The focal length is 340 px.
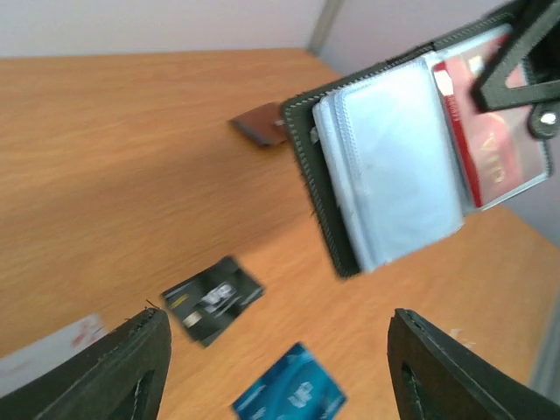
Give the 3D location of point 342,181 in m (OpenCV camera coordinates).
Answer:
(0.032, -0.013, 0.166)

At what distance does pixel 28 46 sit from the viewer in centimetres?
46.0

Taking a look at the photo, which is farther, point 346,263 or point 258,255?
point 258,255

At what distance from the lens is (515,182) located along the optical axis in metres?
0.19

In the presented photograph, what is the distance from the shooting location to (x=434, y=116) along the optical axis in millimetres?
174

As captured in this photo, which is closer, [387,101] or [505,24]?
[387,101]

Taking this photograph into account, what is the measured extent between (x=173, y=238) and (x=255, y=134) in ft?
0.70

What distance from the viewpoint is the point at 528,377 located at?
37.7cm

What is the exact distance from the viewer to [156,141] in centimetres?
43.6

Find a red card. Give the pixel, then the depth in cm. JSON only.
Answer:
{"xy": [494, 149], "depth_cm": 18.6}

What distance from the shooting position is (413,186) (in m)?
0.17

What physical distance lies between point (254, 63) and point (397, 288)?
511mm

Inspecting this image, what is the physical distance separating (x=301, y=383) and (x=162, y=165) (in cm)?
28.2

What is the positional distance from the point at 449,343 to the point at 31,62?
0.58 m

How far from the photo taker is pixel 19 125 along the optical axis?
14.95 inches

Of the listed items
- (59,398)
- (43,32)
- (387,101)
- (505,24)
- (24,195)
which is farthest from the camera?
(43,32)

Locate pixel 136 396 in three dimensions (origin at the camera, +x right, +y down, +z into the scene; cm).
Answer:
(-3.3, 4.5, 8.0)

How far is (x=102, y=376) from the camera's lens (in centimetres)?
6.2
